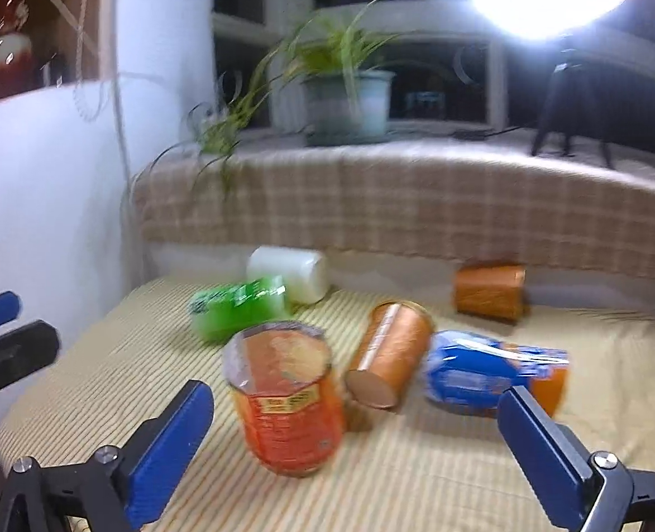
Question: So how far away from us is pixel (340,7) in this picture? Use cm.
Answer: 95.1 cm from the camera.

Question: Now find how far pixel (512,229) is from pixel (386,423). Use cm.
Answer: It comes to 27.6 cm.

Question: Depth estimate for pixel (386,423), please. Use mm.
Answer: I'd say 275 mm.

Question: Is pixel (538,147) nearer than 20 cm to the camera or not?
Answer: no

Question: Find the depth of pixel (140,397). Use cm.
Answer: About 31.8 cm.

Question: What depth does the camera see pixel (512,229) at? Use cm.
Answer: The depth is 37.9 cm.

